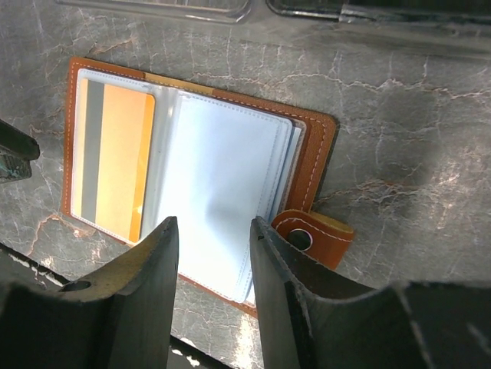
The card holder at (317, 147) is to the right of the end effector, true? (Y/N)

Y

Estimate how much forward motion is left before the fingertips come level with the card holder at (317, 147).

About 0.8in

